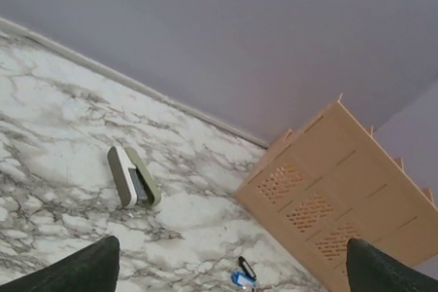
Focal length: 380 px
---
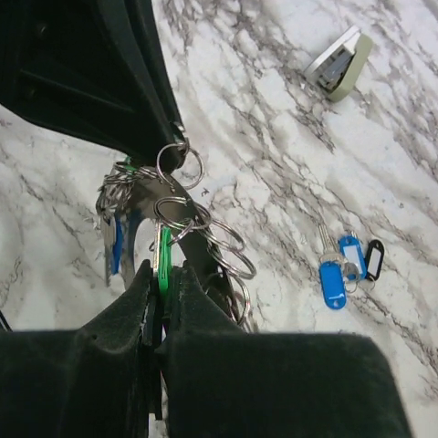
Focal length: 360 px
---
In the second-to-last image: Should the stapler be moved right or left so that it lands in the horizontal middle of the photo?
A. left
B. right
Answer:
B
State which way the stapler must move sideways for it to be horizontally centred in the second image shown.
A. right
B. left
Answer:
B
